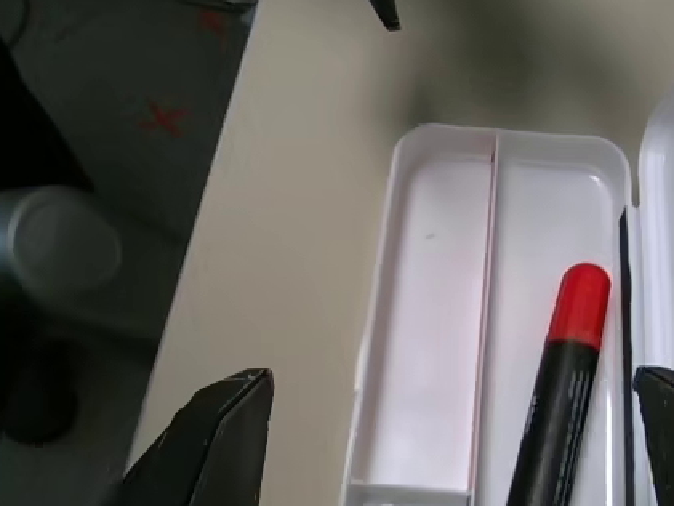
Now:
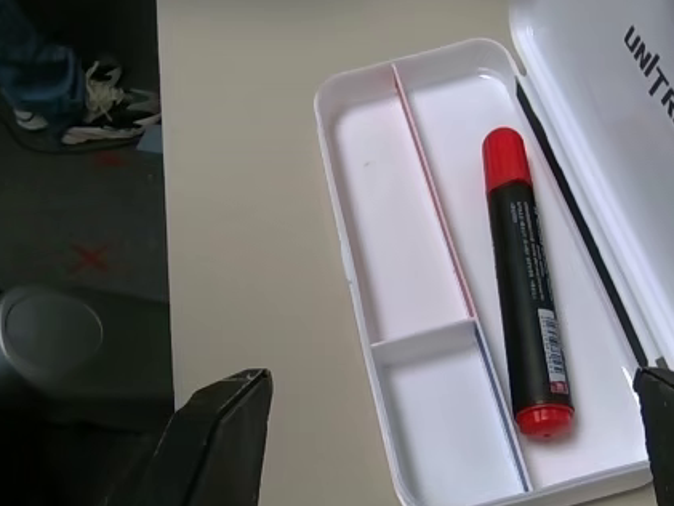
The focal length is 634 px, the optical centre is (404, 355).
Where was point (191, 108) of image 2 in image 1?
[266, 92]
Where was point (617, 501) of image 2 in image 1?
out of view
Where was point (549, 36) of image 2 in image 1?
out of view
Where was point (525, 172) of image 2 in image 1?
[598, 335]
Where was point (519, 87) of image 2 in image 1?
[624, 218]
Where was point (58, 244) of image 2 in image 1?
[133, 92]
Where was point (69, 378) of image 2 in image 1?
[69, 300]
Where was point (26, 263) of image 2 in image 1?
[97, 101]
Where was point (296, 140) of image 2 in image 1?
[363, 178]
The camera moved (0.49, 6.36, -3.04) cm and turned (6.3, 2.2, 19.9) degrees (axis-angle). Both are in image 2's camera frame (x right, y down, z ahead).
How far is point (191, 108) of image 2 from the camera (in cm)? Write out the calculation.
Same point in image 1: (266, 92)
Lens distortion: small
Corrected for the turn = (266, 92) rotated by (-6.3, -2.2, -19.9) degrees = (178, 231)
Parallax in y = 231 - 108 = 123 px
Pixels from centre = 231 - 355 = -124 px
Depth = (focal length * move down - pixels from centre * move ahead) / parallax = (634 * 6.36 - (-124) * (-3.04)) / 123 = (4032.24 - 376.96) / 123 = 3655.28 / 123 = 29.7 cm
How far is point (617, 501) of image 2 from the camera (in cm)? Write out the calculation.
Same point in image 1: out of view, so can't triangulate
Depth by eye ~ 18.8 cm
